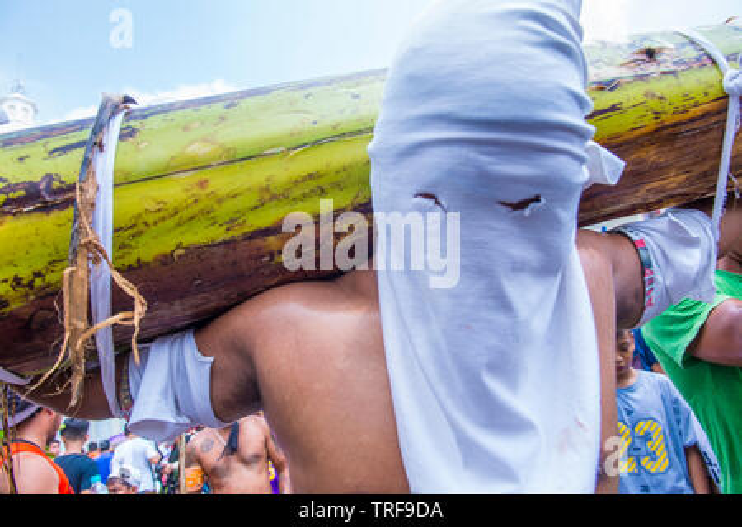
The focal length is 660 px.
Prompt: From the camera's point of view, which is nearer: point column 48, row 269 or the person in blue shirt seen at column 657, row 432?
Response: point column 48, row 269

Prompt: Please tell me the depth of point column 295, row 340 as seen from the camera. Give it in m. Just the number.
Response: 1.075

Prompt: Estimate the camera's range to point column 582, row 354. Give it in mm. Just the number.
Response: 1041

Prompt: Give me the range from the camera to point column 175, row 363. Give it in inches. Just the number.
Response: 45.6

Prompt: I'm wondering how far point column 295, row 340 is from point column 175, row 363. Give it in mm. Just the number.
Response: 240

